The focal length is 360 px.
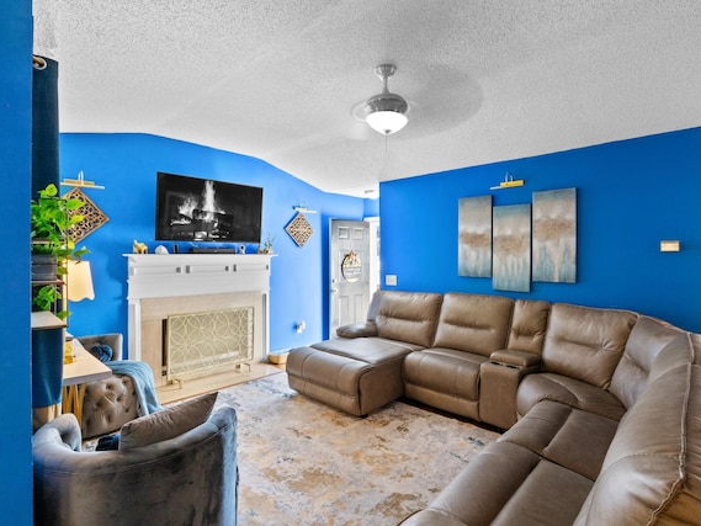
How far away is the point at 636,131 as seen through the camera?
2769mm

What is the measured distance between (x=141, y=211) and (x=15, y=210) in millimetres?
2800

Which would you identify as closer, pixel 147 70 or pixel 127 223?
pixel 147 70

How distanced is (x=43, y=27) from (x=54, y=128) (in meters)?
0.60

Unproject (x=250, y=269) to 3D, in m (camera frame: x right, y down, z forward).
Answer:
(-1.19, 0.08, 4.35)

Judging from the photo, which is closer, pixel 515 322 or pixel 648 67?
pixel 648 67

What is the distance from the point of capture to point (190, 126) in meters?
3.39

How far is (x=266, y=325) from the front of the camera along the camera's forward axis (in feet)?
14.9

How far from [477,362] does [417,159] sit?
216 cm

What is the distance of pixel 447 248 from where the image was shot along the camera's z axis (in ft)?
13.3

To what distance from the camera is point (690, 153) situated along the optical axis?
2.63 metres

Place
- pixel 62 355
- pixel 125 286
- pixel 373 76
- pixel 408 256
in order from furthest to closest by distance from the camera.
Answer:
pixel 408 256 → pixel 125 286 → pixel 373 76 → pixel 62 355

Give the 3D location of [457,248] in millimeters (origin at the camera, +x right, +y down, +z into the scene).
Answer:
(1194, -163, 3965)

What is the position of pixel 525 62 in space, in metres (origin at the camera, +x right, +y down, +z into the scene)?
(1.02, -1.17, 2.07)

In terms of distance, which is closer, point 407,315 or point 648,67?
point 648,67

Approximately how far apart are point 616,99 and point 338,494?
3.08 m

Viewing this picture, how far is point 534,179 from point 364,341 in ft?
7.58

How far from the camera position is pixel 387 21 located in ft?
5.81

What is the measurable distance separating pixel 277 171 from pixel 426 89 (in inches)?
106

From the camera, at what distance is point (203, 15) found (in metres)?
1.76

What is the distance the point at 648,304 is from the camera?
2828mm

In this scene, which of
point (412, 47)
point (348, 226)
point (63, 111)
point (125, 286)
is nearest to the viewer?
point (412, 47)

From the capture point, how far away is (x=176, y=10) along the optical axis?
1721 mm
